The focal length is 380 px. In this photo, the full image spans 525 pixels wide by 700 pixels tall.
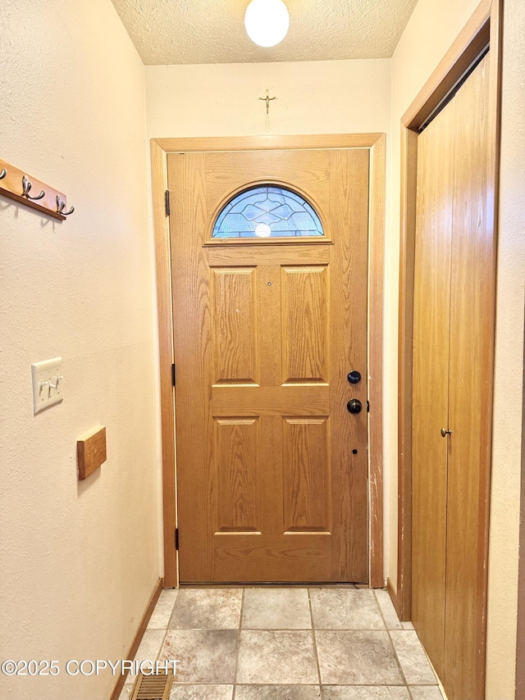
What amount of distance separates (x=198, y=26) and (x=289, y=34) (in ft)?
1.23

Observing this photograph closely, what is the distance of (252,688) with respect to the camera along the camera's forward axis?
139cm

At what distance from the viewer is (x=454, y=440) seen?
4.11 ft

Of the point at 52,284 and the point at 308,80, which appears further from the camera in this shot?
the point at 308,80

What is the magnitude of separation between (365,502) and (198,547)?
865 millimetres

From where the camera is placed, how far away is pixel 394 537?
178 cm

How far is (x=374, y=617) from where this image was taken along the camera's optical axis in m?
1.71

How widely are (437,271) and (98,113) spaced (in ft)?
4.25

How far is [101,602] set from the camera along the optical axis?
1254 millimetres

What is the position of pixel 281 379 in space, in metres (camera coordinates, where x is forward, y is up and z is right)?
(1.88, -0.14, 0.09)

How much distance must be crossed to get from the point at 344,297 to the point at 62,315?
1.23 m

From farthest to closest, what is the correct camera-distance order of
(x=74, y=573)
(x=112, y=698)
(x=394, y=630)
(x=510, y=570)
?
(x=394, y=630) > (x=112, y=698) > (x=74, y=573) > (x=510, y=570)

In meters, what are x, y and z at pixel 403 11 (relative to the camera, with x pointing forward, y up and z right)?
(1.48, 1.31, 0.54)

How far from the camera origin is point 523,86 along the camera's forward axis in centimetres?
84

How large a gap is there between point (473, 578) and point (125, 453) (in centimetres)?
125

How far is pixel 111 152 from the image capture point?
140 centimetres

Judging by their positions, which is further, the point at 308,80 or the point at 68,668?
the point at 308,80

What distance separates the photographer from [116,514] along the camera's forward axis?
1.41 m

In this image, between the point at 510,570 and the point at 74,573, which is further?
the point at 74,573

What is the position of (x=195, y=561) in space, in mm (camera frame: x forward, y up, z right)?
(1931, -1068, -337)

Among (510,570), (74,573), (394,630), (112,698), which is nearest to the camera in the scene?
(510,570)

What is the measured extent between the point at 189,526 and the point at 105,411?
918 millimetres

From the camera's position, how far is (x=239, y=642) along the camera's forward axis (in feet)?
5.23
